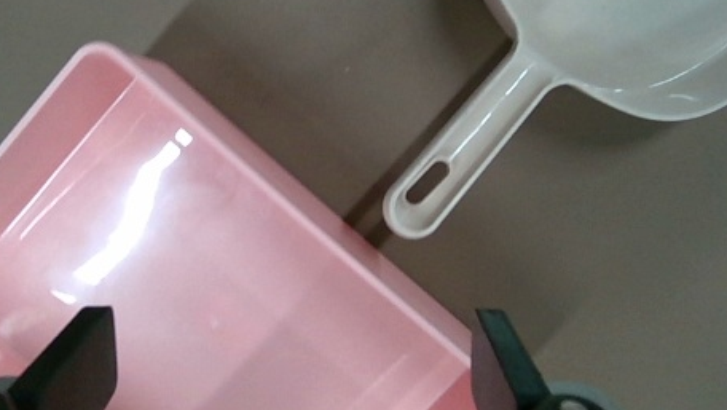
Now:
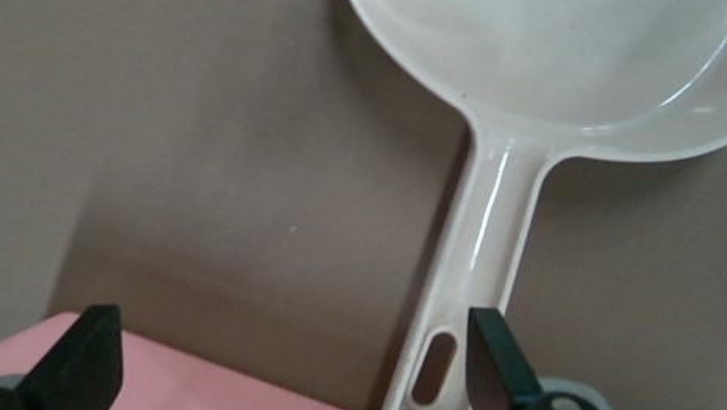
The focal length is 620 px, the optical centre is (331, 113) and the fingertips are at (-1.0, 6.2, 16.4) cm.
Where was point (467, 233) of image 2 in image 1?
[480, 110]
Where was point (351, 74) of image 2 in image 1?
out of view
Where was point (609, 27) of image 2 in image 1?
[629, 19]
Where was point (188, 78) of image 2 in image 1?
out of view
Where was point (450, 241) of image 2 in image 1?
[466, 112]
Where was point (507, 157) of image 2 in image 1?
[527, 72]
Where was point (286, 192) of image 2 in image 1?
[352, 41]
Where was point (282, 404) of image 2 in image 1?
[294, 183]
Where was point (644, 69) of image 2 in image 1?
[640, 59]
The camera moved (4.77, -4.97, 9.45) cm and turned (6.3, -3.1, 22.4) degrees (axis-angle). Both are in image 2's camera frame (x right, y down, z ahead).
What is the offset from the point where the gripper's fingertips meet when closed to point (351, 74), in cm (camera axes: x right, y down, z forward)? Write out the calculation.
Same point in image 1: out of view, so can't triangulate
Depth: about 31.2 cm
Right of the camera = (x - centre x) * depth / focal length = (351 - 331) * 31.2 / 620 = 1.0 cm
Down from the camera = (y - centre y) * depth / focal length = (74 - 113) * 31.2 / 620 = -2.0 cm
From the fingertips = (right, down, depth) - fingertips = (1.0, -2.0, 31.2) - (-1.0, 6.2, 16.4) = (2.0, -8.2, 14.8) cm
Would closing now pinch that exact spot? no
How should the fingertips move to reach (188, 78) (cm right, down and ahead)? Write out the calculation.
Same point in image 1: out of view, so can't triangulate
Depth: about 31.3 cm
Right of the camera = (x - centre x) * depth / focal length = (188 - 331) * 31.3 / 620 = -7.2 cm
Down from the camera = (y - centre y) * depth / focal length = (78 - 113) * 31.3 / 620 = -1.8 cm
From the fingertips = (right, down, depth) - fingertips = (-7.2, -1.8, 31.3) - (-1.0, 6.2, 16.4) = (-6.2, -8.0, 14.9) cm
Would closing now pinch that exact spot? no
